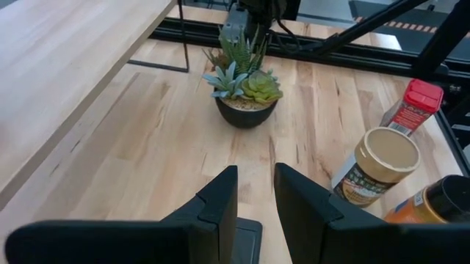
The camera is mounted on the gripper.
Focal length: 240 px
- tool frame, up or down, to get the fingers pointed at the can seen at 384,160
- down
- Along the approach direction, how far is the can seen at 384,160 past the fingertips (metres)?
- about 0.137 metres
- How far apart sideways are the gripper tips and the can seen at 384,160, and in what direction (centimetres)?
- right: 15.0 centimetres
